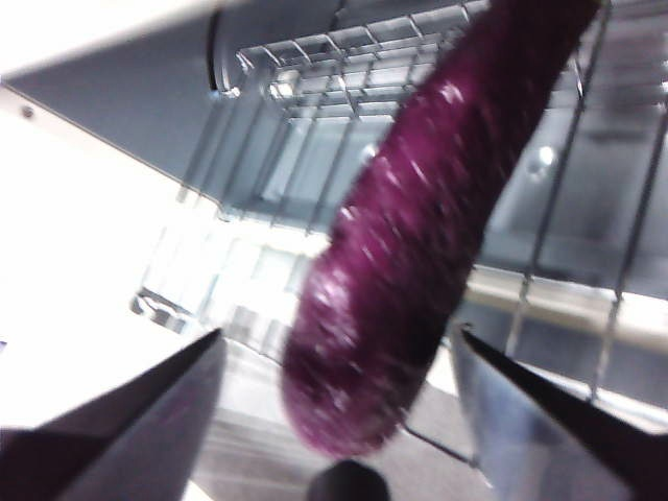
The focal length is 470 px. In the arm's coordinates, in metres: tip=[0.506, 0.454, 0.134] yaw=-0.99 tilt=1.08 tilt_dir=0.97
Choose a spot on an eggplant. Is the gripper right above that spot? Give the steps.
Eggplant: pixel (418, 240)
Spot straight below the gripper: (341, 339)
Gap right in the picture ≈ 0.035 m
Gap up in the picture ≈ 0.011 m
Picture right, in the arm's axes = (cos(yaw), sin(yaw)) = (cos(-0.99), sin(-0.99)) = (0.549, -0.836)
Picture up, in the arm's axes = (-sin(yaw), cos(yaw)) = (0.836, 0.549)
Move = gap right * picture right + gap up * picture up = 0.035 * (0.549, -0.836) + 0.011 * (0.836, 0.549) = (0.028, -0.023) m
Goal = tip + move = (0.506, 0.454) + (0.028, -0.023) = (0.534, 0.431) m
Distance to move = sqrt(0.028^2 + (-0.023)^2) = 0.036 m
Lined up (within 0.02 m)? 0.036 >= 0.02, so no
